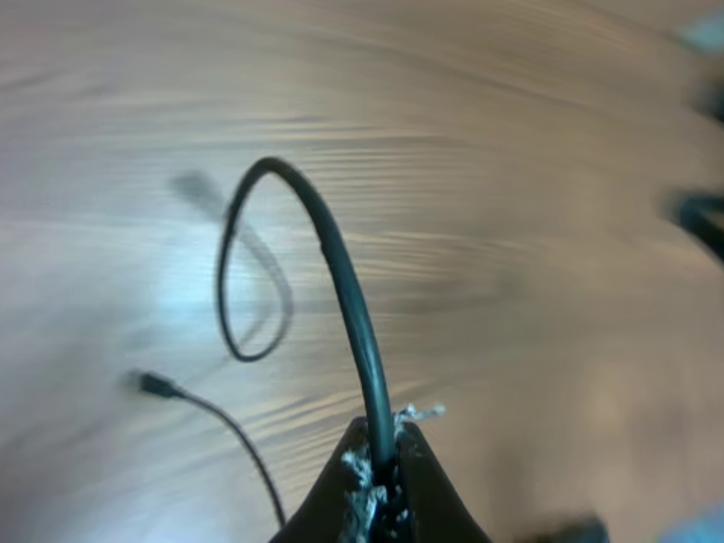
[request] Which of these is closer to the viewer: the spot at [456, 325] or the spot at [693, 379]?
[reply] The spot at [456, 325]
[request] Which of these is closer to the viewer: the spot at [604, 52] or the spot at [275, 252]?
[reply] The spot at [275, 252]
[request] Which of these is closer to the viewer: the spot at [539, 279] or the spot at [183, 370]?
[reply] The spot at [183, 370]
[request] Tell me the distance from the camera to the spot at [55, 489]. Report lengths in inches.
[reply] 15.0 inches
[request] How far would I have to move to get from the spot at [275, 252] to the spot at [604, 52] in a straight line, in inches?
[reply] 24.9 inches
